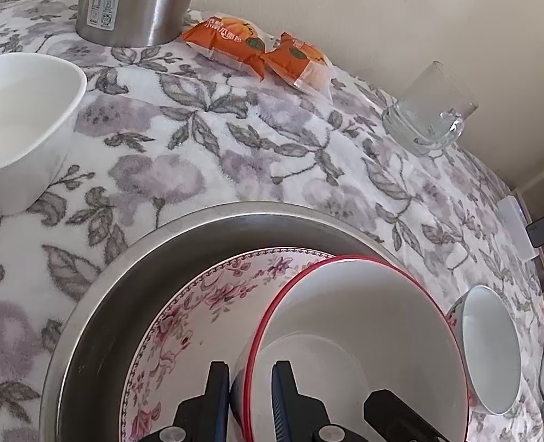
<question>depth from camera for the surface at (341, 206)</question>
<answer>11.6 in.</answer>
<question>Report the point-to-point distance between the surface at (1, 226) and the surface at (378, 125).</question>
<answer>16.4 in.</answer>
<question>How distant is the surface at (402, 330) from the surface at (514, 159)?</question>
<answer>26.6 in.</answer>
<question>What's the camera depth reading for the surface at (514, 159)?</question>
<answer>23.2 in.</answer>
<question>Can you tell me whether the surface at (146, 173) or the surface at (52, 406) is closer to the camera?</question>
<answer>The surface at (52, 406).</answer>
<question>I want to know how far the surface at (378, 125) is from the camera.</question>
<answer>16.3 in.</answer>
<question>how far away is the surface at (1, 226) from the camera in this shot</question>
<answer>6.4 in.</answer>
